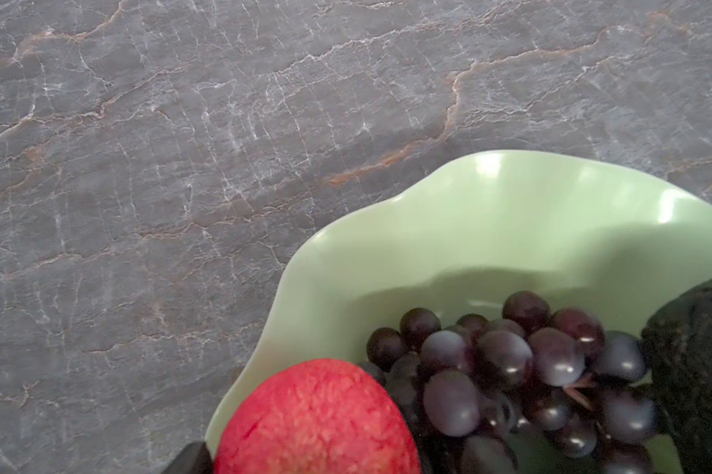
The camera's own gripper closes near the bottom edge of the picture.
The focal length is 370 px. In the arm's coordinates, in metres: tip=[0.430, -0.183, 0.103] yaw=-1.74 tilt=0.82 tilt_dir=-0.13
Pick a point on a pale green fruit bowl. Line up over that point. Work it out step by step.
Pale green fruit bowl: at (580, 231)
Spot straight below the gripper: (322, 468)
Offset right in the picture: about 0.106 m
Offset up in the picture: about 0.076 m
Picture right, in the arm's axes = (cos(yaw), sin(yaw)) = (cos(-1.74), sin(-1.74)) = (-0.168, -0.986)
Picture up, in the arm's axes = (-sin(yaw), cos(yaw)) = (0.986, -0.168)
Move = offset right * picture right + offset up * picture up = 0.106 * (-0.168, -0.986) + 0.076 * (0.986, -0.168) = (0.057, -0.117) m
Target = tip + move = (0.430, -0.183) + (0.057, -0.117) = (0.487, -0.300) m
Distance to move = sqrt(0.057^2 + (-0.117)^2) = 0.130 m
Already lined up (within 0.02 m)? 0.130 >= 0.02, so no
